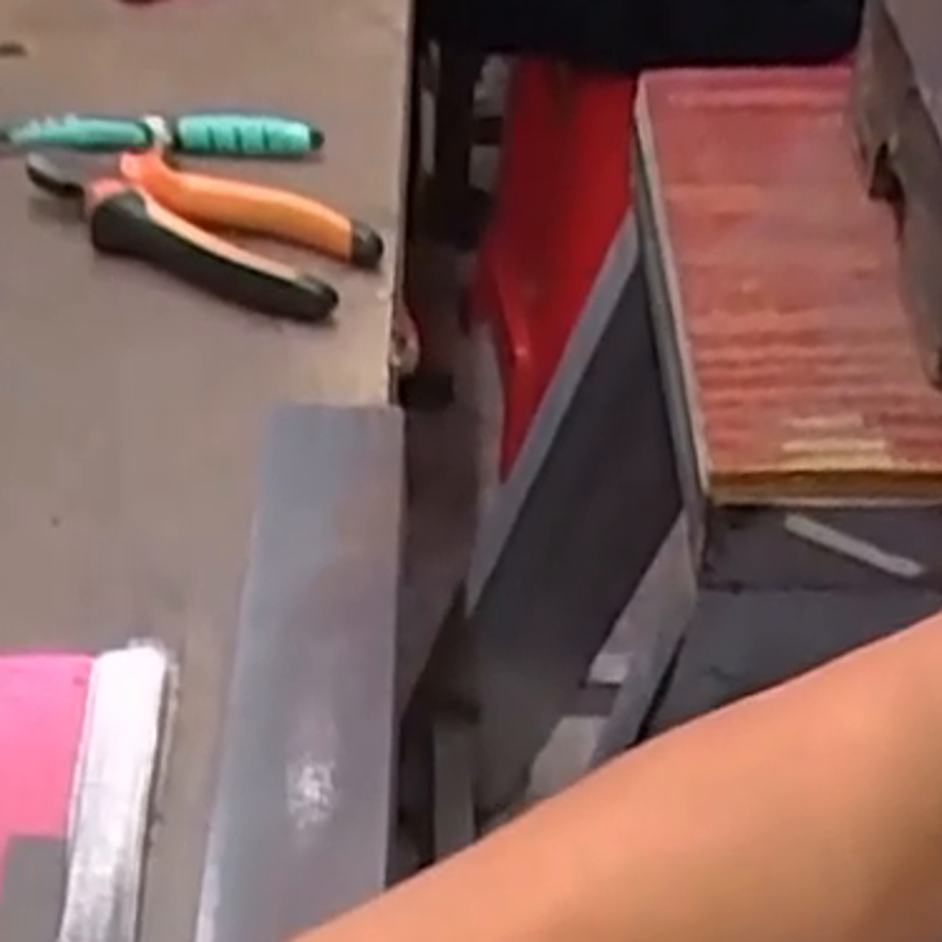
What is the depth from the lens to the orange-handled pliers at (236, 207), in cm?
67.6
